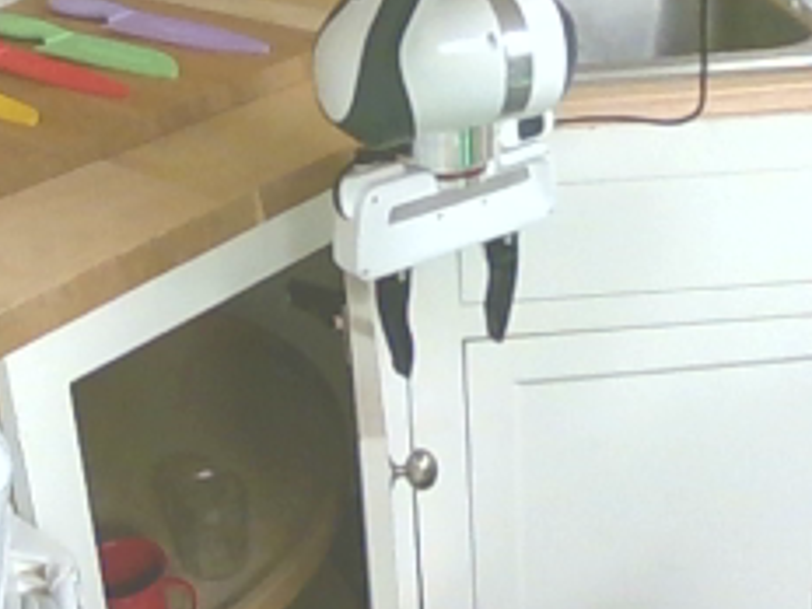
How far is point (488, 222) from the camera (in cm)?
109.5
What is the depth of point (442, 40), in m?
0.90
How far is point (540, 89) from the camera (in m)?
0.93
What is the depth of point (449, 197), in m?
1.07
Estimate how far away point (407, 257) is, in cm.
105.7
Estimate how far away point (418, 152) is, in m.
1.04
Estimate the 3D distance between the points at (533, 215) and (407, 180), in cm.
13.8
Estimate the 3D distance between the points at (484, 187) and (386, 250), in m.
0.10
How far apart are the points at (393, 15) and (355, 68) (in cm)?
5.4
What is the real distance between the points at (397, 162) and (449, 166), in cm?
4.1
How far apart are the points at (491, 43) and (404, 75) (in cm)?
6.8
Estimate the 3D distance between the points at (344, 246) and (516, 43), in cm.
21.8
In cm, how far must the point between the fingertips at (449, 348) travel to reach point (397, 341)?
5.5
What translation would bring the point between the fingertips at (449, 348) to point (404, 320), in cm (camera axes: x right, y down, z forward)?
-3.9, -2.9, -5.1
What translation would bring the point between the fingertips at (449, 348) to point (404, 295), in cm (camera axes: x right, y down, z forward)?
-4.0, -4.9, -5.7
